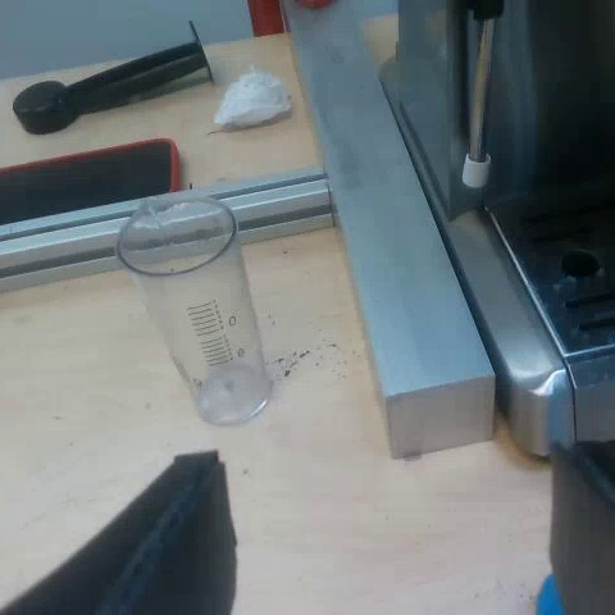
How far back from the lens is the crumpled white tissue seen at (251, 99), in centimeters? Approximately 59.0 centimeters.
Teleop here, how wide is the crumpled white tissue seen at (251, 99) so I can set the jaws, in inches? Approximately 2.1 inches.
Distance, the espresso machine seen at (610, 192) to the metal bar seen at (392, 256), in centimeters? Approximately 12.2 centimeters.
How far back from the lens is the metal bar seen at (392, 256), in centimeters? Approximately 40.2 centimeters.
